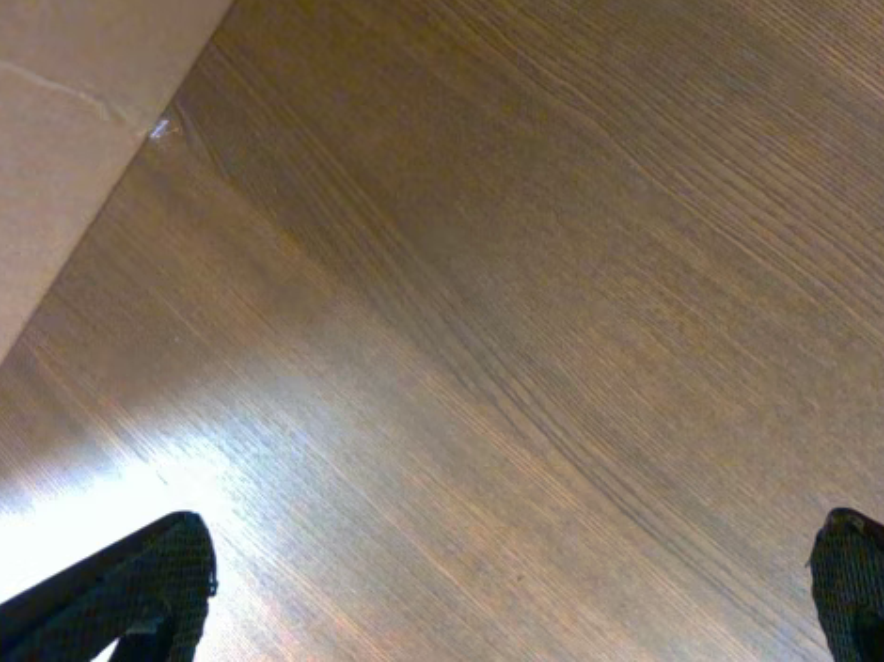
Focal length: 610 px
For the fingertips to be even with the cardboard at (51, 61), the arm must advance 322 mm.
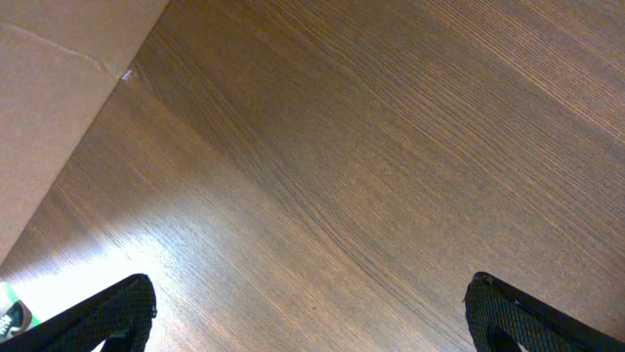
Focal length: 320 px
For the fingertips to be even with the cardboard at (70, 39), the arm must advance 322 mm.
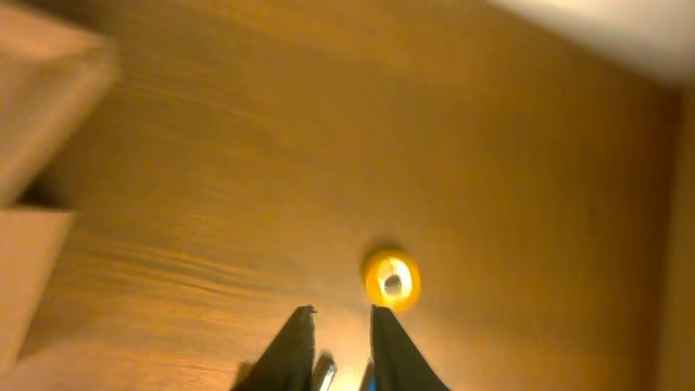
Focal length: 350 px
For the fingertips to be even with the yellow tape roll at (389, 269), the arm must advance 234 mm.
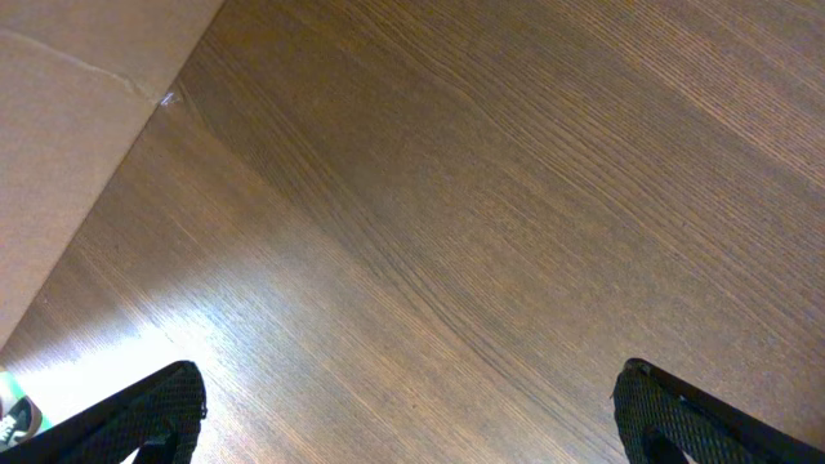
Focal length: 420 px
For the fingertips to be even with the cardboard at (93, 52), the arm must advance 322 mm.
